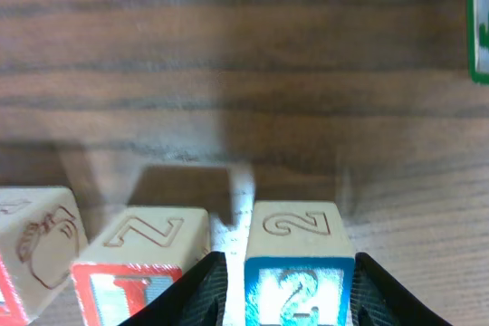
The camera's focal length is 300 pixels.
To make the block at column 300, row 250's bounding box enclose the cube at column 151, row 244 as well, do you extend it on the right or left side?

Left.

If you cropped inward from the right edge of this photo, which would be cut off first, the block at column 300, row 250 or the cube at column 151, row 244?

The block.

